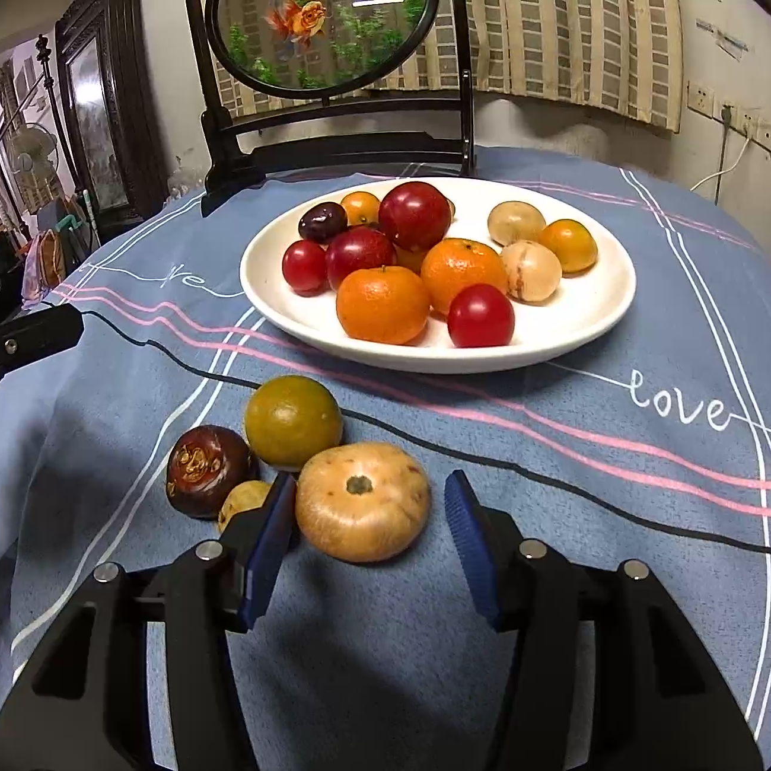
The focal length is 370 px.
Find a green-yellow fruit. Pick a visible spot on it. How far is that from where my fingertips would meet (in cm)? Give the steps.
Where the fingertips would meet: at (375, 487), depth ~ 12.9 cm
Green-yellow fruit: at (295, 421), depth ~ 12.9 cm
Forward = object depth - fingertip depth = 12.9 - 12.9 = 0.0 cm
Right of the fingertips ~ -2.9 cm
Down from the fingertips ~ -2.4 cm
Total distance = sqrt(forward**2 + right**2 + down**2) = sqrt(0.0**2 + (-2.9)**2 + (-2.4)**2) = 3.8 cm
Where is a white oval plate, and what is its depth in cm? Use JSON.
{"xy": [583, 331], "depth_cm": 13.2}
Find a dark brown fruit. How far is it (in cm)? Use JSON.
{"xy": [207, 468], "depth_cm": 13.0}
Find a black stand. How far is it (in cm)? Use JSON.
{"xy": [328, 148], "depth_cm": 39.2}
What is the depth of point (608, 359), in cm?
16.4
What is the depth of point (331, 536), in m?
0.106
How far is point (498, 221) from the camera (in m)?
0.235
